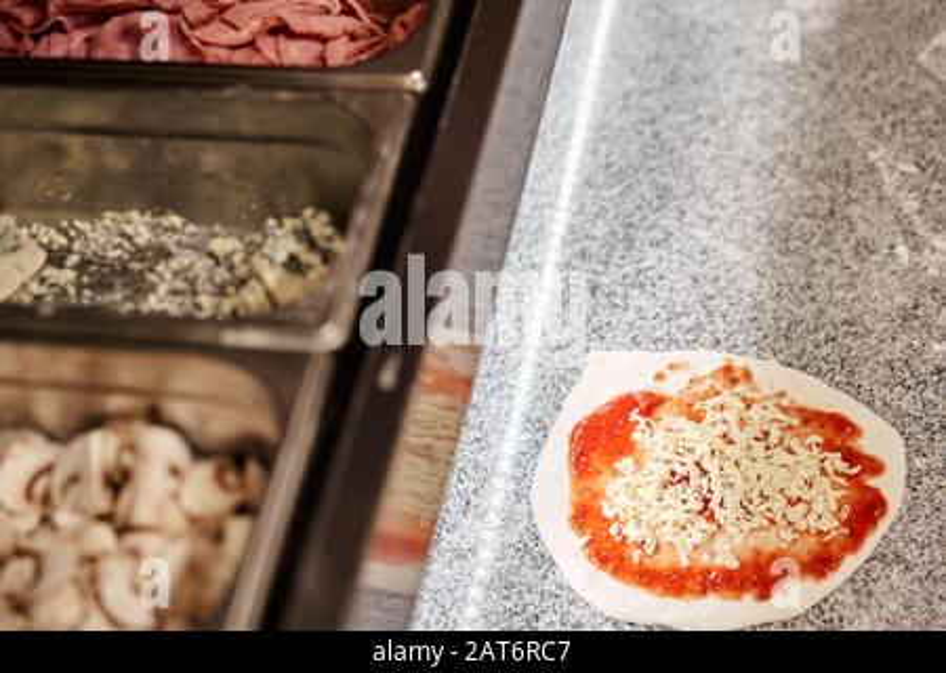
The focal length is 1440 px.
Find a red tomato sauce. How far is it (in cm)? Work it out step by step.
Pixel: (701, 577)
Edges: (574, 493), (877, 522)
Apparent span = sqrt((877 - 574)^2 + (522 - 493)^2) = 304 px
Real span: about 20.8 cm
Depth = focal length * real span / apparent span = 1440 * 20.8 / 304 = 98.5 cm
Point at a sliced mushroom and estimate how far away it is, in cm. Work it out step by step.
Pixel: (156, 480)
Edges: (150, 528), (162, 427)
Apparent span = sqrt((162 - 150)^2 + (528 - 427)^2) = 102 px
Real span: about 5.9 cm
Depth = focal length * real span / apparent span = 1440 * 5.9 / 102 = 83.3 cm
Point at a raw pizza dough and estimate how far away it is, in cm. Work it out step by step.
Pixel: (705, 608)
Edges: (532, 499), (902, 474)
Apparent span = sqrt((902 - 532)^2 + (499 - 474)^2) = 371 px
Real span: about 26.0 cm
Depth = focal length * real span / apparent span = 1440 * 26.0 / 371 = 100.9 cm
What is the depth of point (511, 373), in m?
1.101
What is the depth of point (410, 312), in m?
0.821
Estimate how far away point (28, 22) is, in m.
1.047
